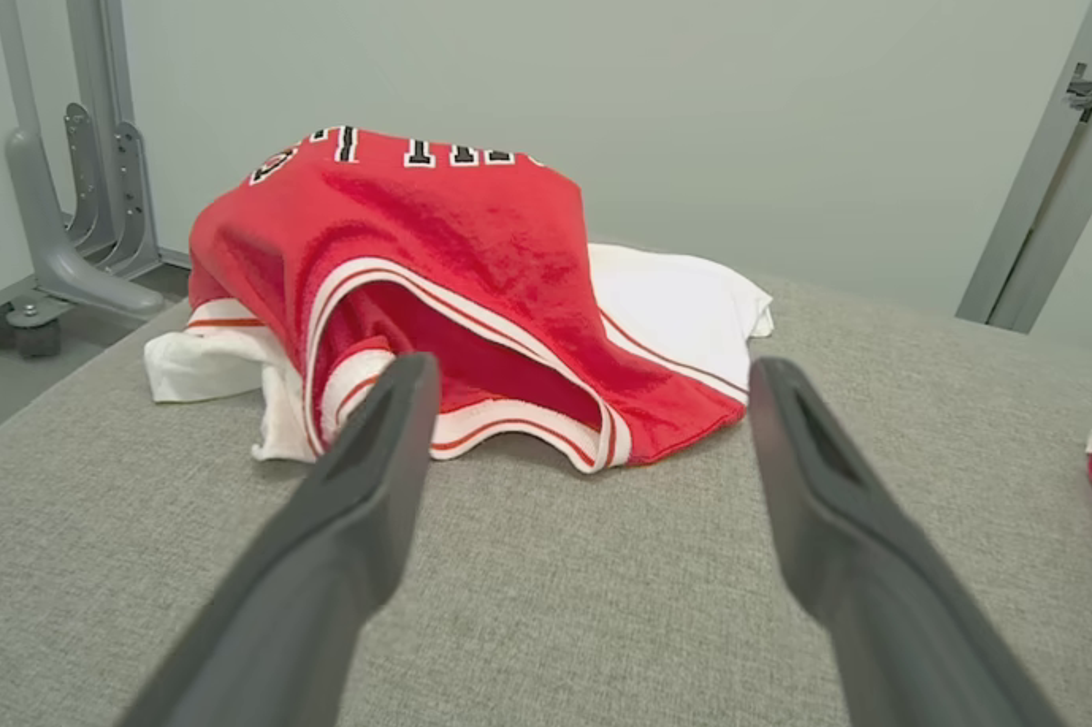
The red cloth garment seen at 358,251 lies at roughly 289 mm from the camera.
